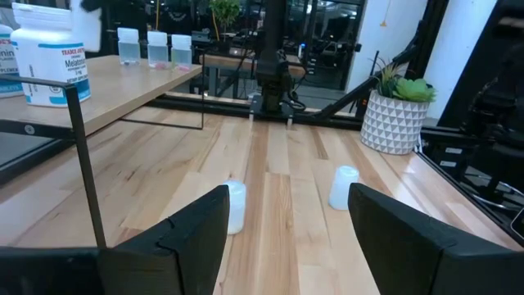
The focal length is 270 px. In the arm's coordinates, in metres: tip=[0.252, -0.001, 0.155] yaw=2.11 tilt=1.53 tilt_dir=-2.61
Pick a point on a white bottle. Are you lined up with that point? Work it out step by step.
White bottle: pixel (50, 54)
Spot straight below the gripper: below the picture
Gap right in the picture ~ -0.201 m
Gap up in the picture ~ 0.146 m
Picture right, in the arm's axes = (cos(yaw), sin(yaw)) = (cos(2.11), sin(2.11)) = (-0.513, 0.858)
Picture up, in the arm's axes = (-sin(yaw), cos(yaw)) = (-0.858, -0.513)
Move = gap right * picture right + gap up * picture up = -0.201 * (-0.513, 0.858) + 0.146 * (-0.858, -0.513) = (-0.022, -0.247) m
Target = tip + move = (0.252, -0.001) + (-0.022, -0.247) = (0.230, -0.248) m
Distance to move = sqrt((-0.022)**2 + (-0.247)**2) = 0.248 m
Lined up (within 0.02 m)? 0.248 >= 0.02, so no
